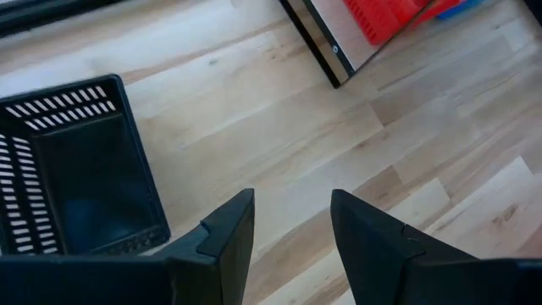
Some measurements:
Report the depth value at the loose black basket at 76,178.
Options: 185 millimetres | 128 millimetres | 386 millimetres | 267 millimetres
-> 267 millimetres
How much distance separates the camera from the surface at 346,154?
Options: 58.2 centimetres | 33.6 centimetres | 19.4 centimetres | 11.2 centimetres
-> 33.6 centimetres
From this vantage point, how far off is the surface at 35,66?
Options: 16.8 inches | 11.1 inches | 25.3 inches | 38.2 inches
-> 11.1 inches
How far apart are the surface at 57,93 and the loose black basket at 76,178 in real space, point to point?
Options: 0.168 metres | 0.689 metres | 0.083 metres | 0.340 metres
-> 0.083 metres
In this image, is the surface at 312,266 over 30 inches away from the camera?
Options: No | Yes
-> No
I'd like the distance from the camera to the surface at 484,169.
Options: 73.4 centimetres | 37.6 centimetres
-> 37.6 centimetres
